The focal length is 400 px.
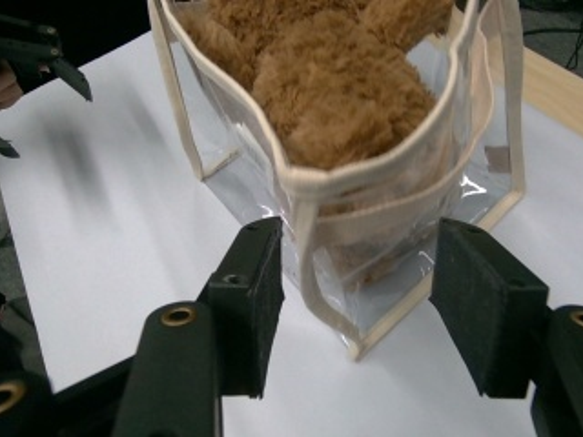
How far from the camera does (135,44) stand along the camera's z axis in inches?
23.00

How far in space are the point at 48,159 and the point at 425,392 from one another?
48.2 centimetres

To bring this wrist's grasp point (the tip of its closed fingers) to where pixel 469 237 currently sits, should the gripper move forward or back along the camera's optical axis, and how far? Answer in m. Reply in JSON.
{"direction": "back", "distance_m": 0.025}

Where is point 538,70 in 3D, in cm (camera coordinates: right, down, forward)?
(28.0, -16.9, 42.7)

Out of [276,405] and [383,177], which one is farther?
[276,405]

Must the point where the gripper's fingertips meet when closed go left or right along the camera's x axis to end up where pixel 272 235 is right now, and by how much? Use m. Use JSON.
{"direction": "left", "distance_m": 0.022}

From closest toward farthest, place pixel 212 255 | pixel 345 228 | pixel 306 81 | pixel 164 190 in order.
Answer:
pixel 345 228 < pixel 306 81 < pixel 212 255 < pixel 164 190

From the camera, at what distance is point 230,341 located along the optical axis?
0.074 metres

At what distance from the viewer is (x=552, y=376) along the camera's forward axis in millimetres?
63

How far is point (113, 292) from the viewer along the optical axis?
37.4 cm

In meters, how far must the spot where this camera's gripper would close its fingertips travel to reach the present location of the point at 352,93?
0.116

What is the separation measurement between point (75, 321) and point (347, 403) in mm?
251

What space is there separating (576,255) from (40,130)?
60.4cm

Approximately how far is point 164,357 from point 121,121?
1.647ft

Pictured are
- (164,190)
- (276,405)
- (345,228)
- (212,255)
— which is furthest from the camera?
(164,190)

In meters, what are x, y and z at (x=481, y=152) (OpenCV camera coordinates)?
(0.178, -0.062, 0.357)

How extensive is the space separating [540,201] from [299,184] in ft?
0.912

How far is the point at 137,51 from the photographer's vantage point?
57.4 centimetres

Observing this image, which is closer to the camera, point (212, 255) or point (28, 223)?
point (212, 255)

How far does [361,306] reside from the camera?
31.0cm

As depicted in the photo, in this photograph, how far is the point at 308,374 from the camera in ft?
0.970

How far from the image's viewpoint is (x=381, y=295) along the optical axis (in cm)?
31.1

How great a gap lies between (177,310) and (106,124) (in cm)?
50.0

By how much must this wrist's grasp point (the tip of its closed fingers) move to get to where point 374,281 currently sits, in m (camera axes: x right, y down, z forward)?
(0.050, 0.044, 0.205)

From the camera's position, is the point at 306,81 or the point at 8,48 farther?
the point at 8,48

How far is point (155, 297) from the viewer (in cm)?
36.1

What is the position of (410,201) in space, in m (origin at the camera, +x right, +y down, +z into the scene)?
(0.052, -0.008, 0.169)
